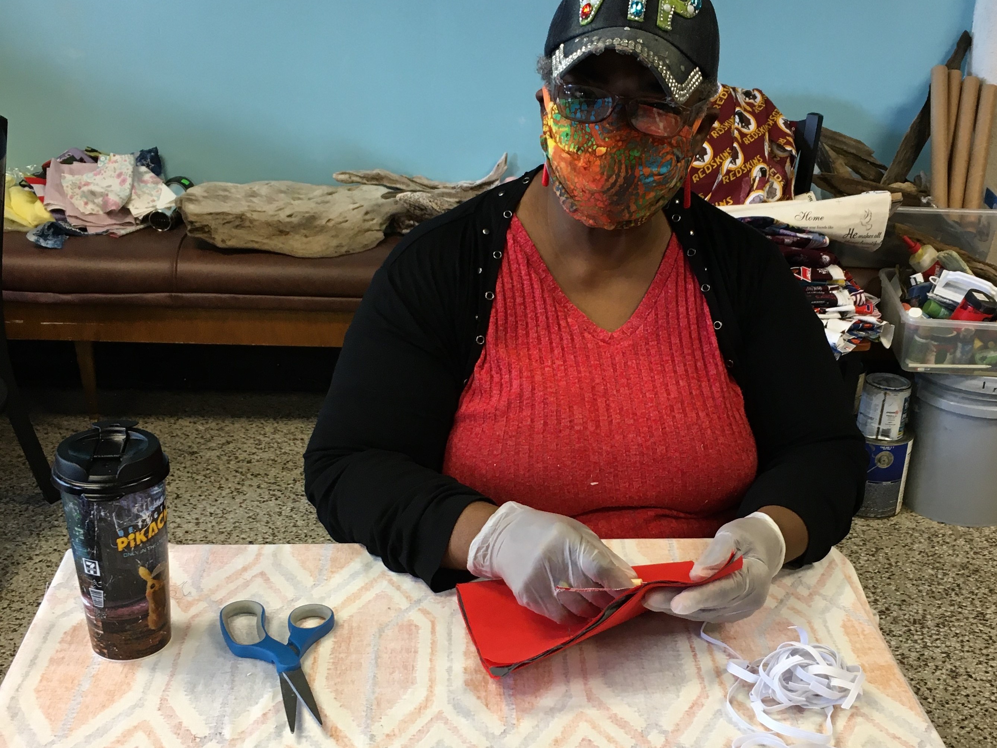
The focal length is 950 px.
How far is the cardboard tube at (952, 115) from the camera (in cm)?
288.9
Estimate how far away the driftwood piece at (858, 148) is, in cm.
299.4
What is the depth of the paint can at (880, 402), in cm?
251.8
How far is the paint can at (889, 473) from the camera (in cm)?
254.7
